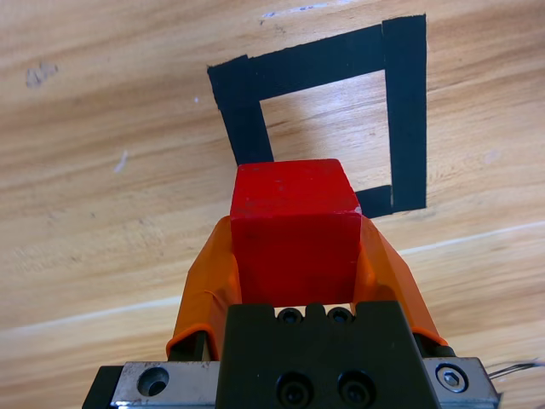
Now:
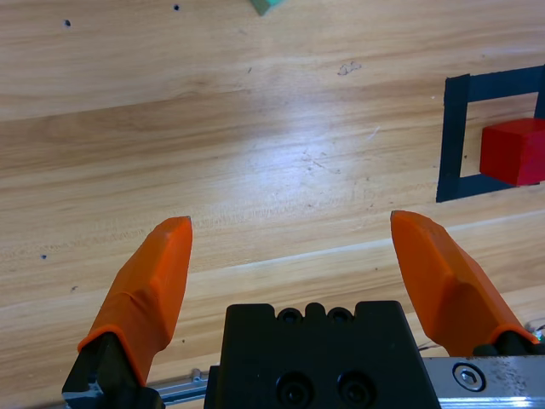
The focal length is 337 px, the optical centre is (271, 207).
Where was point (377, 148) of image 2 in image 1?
[137, 181]
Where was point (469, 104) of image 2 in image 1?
[263, 103]
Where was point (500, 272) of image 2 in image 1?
hidden
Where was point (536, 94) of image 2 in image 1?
[380, 73]
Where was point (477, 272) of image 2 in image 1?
on the gripper
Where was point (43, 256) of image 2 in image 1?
out of view
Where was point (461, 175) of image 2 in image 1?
hidden
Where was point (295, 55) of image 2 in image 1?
out of view
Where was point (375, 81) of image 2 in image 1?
[90, 88]
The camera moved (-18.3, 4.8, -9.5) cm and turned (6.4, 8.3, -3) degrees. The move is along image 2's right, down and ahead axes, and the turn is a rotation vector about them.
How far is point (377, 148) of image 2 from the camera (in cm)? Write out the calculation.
In image 1: (137, 181)
Lens distortion: small
Without the rotation = (137, 181) rotated by (-6.4, -8.3, 3) degrees = (78, 209)
Parallax in x = 78 - 377 = -299 px
Pixels from centre = 78 - 271 = -193 px
Depth = (focal length * move right - pixels from centre * move ahead) / parallax = (337 * (-18.3) - (-193) * (-9.5)) / (-299) = (-6167.1 - 1833.5) / (-299) = -8000.6 / (-299) = 26.8 cm
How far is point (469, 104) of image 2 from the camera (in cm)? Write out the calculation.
In image 1: (263, 103)
Lens distortion: small
Without the rotation = (263, 103) rotated by (-6.4, -8.3, 3) degrees = (219, 140)
Parallax in x = 219 - 469 = -250 px
Pixels from centre = 219 - 271 = -52 px
Depth = (focal length * move right - pixels from centre * move ahead) / parallax = (337 * (-18.3) - (-52) * (-9.5)) / (-250) = (-6167.1 - 494) / (-250) = -6661.1 / (-250) = 26.6 cm
